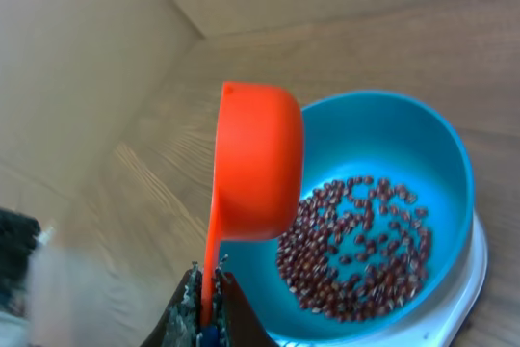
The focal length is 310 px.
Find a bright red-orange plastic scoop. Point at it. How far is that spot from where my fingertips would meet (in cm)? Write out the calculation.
Where the fingertips would meet: at (216, 286), depth ≈ 9.5 cm
Bright red-orange plastic scoop: at (259, 138), depth ≈ 9.8 cm
Forward = object depth − fingertip depth = 9.8 − 9.5 = 0.3 cm
Right of the fingertips ≈ 1.4 cm
Down from the fingertips ≈ -4.5 cm
Distance = √(forward² + right² + down²) = √(0.3² + 1.4² + (-4.5)²) = 4.7 cm
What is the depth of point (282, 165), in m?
0.098
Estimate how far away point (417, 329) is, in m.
0.188
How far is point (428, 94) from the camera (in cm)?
30.1
